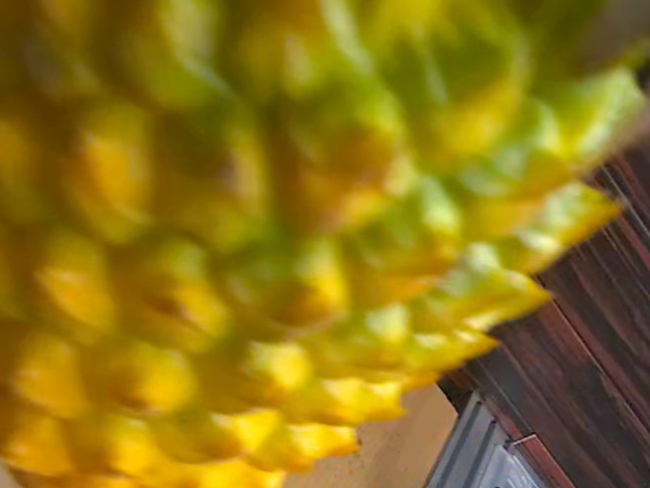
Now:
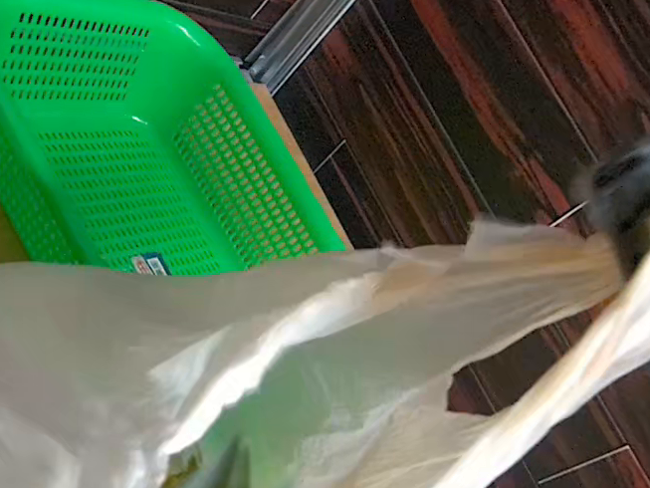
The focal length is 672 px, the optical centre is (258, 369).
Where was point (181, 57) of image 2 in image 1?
out of view
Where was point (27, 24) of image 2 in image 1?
out of view
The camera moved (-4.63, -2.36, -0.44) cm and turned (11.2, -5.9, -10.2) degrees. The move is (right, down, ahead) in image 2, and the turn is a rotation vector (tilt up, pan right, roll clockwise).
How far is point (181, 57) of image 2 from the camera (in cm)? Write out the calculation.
In image 1: out of view, so can't triangulate
Depth ≈ 60.3 cm
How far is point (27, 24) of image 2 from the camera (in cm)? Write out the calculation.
In image 1: out of view, so can't triangulate
Depth ≈ 46.5 cm
